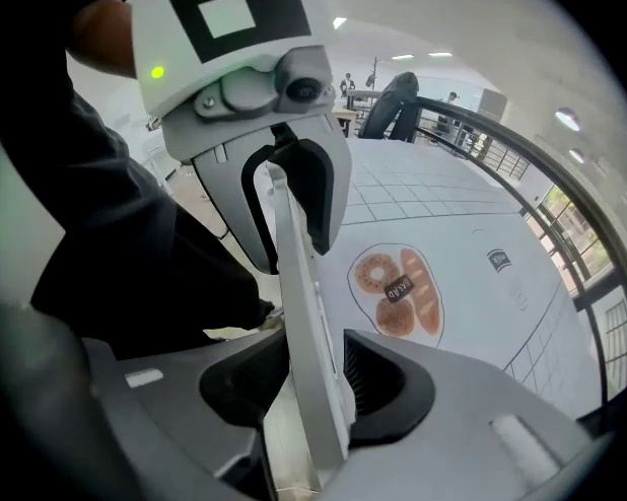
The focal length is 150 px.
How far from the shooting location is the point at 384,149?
0.498 metres

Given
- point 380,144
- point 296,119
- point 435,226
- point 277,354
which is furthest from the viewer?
point 380,144

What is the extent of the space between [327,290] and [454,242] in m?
0.251

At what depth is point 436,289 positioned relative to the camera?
0.176 meters

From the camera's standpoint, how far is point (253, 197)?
0.109 metres

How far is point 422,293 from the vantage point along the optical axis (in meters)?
0.176

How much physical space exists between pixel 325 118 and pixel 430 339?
0.835 feet

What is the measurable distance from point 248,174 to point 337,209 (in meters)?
0.078

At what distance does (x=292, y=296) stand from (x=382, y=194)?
0.314 metres

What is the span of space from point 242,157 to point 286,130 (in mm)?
41

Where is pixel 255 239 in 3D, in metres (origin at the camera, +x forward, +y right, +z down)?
(0.114, -0.045, -0.008)

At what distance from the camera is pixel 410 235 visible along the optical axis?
235 mm

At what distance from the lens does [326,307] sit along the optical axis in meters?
0.176

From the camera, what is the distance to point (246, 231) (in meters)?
0.110

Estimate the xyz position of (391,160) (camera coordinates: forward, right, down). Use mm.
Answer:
(431, 254, -296)

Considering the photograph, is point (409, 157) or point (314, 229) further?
point (409, 157)

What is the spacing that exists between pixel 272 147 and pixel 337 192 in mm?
63

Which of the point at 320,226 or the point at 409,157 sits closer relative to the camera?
the point at 320,226

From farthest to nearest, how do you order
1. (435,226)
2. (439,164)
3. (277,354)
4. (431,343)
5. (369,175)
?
1. (439,164)
2. (369,175)
3. (435,226)
4. (431,343)
5. (277,354)

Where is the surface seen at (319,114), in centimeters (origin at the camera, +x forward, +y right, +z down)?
(10.2, 0.4, -11.2)

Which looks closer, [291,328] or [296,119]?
[291,328]

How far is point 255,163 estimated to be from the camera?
0.106 m

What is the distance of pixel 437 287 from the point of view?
0.583 feet
